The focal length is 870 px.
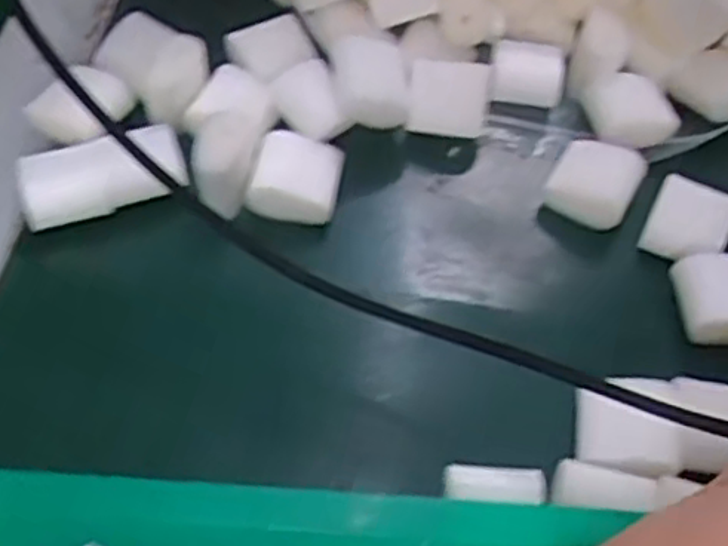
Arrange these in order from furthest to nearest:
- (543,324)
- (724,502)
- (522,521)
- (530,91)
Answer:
(530,91), (543,324), (522,521), (724,502)

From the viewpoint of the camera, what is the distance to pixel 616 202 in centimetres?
39.2

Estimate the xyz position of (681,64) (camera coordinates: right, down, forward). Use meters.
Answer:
(0.159, -0.104, 0.429)

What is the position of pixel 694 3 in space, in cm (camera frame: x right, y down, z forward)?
(16.4, -13.4, 42.6)

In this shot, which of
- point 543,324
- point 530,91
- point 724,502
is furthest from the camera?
point 530,91

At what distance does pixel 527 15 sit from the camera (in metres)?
0.439

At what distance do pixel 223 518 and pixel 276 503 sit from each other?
1.9 centimetres

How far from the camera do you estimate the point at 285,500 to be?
29.1cm

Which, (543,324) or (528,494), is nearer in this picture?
(528,494)

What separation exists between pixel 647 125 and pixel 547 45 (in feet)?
0.217

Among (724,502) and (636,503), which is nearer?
(724,502)

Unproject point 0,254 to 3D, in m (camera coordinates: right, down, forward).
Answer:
(-0.150, -0.008, 0.365)

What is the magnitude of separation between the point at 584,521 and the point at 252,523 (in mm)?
111

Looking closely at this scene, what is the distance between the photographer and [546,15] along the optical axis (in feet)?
1.444

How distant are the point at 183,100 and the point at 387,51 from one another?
9.7 centimetres

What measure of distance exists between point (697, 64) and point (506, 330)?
17.1 centimetres

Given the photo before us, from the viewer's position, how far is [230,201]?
373 millimetres

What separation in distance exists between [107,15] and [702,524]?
365 millimetres

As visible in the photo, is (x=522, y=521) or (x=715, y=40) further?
(x=715, y=40)

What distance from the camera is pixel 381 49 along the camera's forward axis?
401mm

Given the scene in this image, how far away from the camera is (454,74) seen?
408mm

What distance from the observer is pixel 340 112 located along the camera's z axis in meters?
0.401

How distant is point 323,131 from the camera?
0.406 metres
